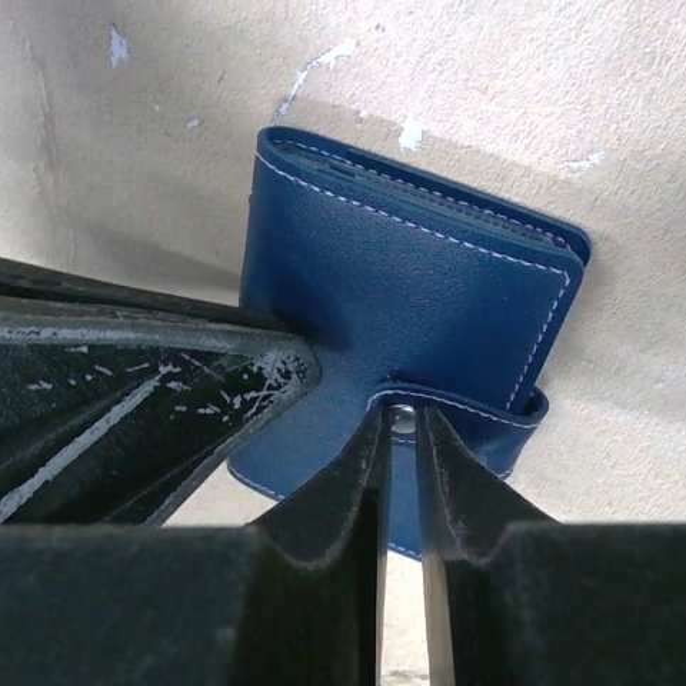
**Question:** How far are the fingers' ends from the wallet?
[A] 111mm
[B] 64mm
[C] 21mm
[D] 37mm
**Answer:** [D] 37mm

